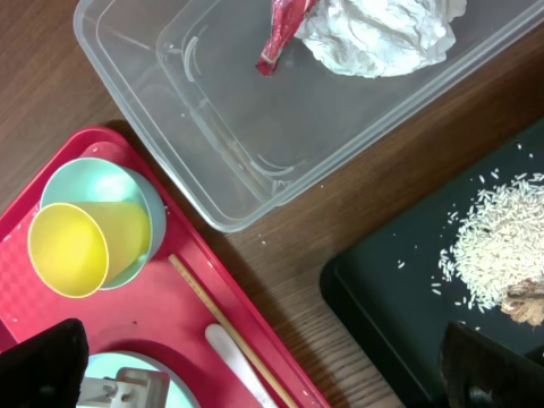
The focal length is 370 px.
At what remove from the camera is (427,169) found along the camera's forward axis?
29.8 cm

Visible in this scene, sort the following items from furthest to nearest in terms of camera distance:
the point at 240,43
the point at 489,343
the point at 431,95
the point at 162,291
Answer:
the point at 162,291
the point at 240,43
the point at 431,95
the point at 489,343

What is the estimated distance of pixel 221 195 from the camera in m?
0.26

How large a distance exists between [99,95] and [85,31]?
0.426 feet

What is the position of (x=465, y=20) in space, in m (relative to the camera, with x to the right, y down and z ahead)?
(0.145, -0.137, 0.277)

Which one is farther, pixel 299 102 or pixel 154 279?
pixel 154 279

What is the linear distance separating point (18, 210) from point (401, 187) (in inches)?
15.53

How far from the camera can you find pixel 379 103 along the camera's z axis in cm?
29.7

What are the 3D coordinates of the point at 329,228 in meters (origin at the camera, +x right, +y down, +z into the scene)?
(0.050, 0.021, 0.323)

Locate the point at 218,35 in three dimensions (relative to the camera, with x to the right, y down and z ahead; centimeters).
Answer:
(-4.8, -14.8, 32.2)

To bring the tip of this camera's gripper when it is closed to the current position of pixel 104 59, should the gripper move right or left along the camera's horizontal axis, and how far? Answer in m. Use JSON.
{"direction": "left", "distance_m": 0.111}

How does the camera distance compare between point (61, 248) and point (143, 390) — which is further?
point (61, 248)

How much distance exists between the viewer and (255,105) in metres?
0.32

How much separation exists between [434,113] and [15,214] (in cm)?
43.2

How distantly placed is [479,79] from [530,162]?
0.239 ft

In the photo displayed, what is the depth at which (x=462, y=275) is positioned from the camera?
299 millimetres

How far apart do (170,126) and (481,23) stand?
242 millimetres

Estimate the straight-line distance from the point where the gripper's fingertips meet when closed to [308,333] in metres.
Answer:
0.26

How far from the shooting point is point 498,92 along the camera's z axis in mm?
280

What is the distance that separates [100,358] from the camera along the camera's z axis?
381mm

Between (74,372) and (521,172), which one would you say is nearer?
(74,372)

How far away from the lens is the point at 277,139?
322 mm

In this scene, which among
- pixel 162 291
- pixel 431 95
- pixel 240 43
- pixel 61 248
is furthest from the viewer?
pixel 162 291

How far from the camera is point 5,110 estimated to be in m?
0.39

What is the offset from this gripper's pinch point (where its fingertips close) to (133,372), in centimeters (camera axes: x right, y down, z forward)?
(-10.4, 9.5, 18.4)

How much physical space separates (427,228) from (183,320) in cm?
24.6

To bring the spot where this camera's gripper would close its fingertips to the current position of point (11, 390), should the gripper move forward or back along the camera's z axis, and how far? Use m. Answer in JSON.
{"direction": "back", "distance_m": 0.028}
